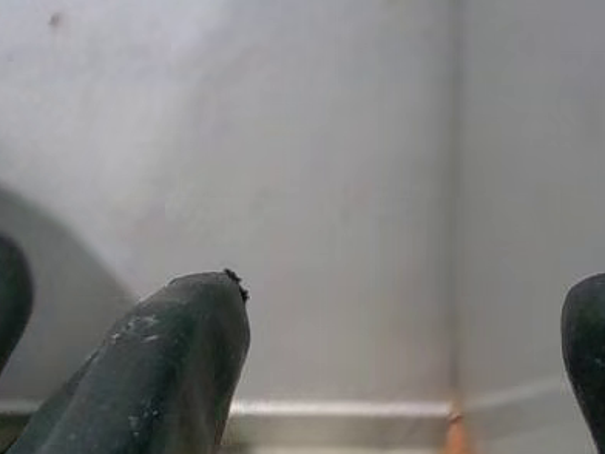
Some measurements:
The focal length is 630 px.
<question>Judging by depth only, is the spot at (x=196, y=19) nearer to the viewer than the spot at (x=386, y=260)?</question>
<answer>yes</answer>
<question>How much farther than the spot at (x=27, y=439) is the spot at (x=403, y=249) from the camera?</question>
<answer>The depth offset of the spot at (x=403, y=249) relative to the spot at (x=27, y=439) is 706 mm.</answer>
<question>camera to the spot at (x=39, y=10) distance pls</question>
<answer>The spot at (x=39, y=10) appears at a camera distance of 662 mm.</answer>
<question>Say the depth of the spot at (x=124, y=23).</question>
<answer>The spot at (x=124, y=23) has a depth from the camera of 658 mm.</answer>
<question>How far off is the spot at (x=39, y=10) from the spot at (x=386, y=260)?</question>
<answer>The actual distance between the spot at (x=386, y=260) and the spot at (x=39, y=10) is close to 458 mm.</answer>
